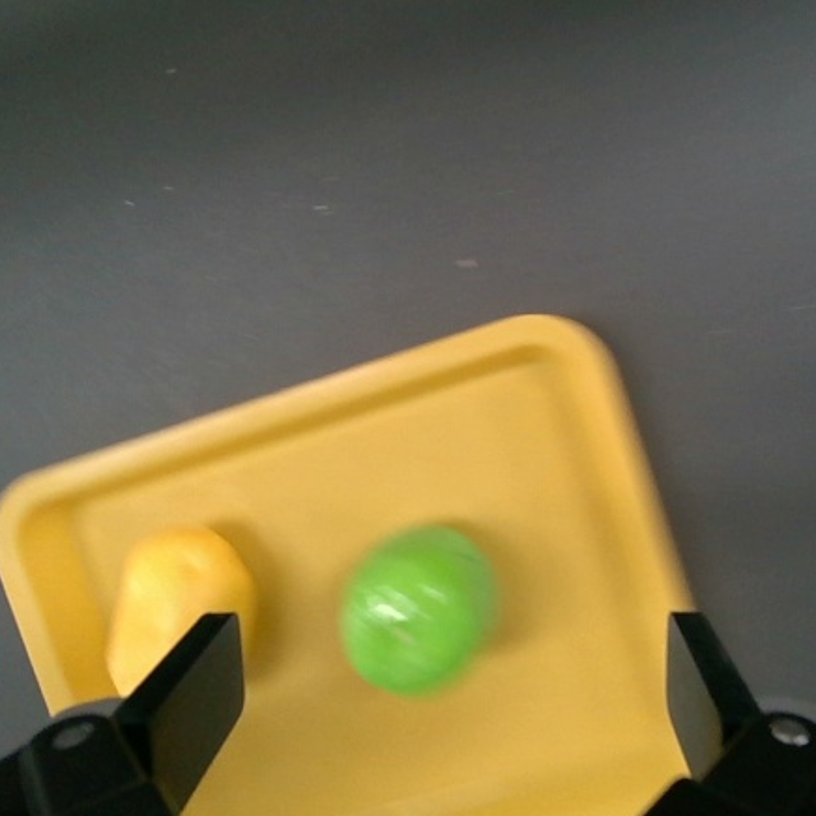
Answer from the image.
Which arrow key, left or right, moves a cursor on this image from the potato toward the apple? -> Right.
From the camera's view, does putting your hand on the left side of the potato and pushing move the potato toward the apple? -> Yes.
